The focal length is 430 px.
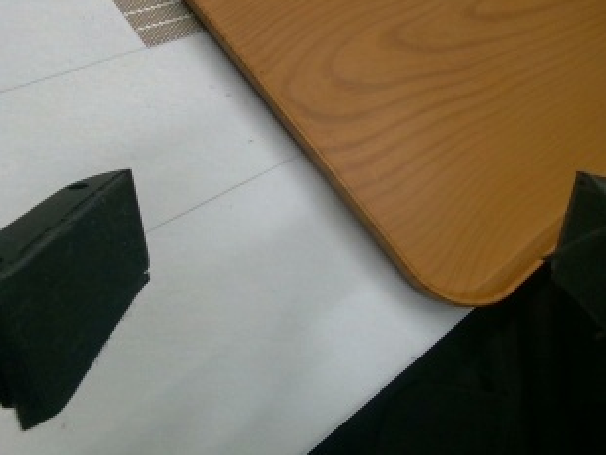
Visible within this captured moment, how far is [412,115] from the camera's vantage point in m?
0.231

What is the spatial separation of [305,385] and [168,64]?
0.168 metres

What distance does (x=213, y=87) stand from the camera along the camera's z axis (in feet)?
0.717

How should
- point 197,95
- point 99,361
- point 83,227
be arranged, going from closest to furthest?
point 83,227 < point 99,361 < point 197,95

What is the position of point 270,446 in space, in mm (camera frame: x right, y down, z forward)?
(-11, 78, 152)

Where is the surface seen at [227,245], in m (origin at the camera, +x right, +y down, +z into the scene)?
(-0.032, 0.007, 0.182)

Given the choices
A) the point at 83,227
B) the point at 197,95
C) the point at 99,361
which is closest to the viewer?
the point at 83,227

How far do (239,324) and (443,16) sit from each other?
0.234 metres

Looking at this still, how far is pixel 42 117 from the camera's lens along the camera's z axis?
0.627ft

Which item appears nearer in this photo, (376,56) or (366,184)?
(366,184)

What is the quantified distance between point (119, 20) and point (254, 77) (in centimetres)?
7.9

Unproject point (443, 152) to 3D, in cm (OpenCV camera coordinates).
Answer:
(7.5, -4.0, 22.4)

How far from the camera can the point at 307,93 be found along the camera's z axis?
0.734ft

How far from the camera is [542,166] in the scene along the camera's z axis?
234 millimetres

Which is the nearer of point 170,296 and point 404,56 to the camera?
point 170,296

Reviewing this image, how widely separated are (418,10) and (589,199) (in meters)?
0.233

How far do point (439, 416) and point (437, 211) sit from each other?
9.3 cm

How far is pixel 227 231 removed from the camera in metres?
0.185

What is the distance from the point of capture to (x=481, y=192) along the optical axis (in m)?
0.218

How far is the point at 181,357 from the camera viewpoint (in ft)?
0.524

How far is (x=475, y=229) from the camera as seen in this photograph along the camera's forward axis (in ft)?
0.678

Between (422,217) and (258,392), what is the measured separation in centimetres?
10.9

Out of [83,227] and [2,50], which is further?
[2,50]
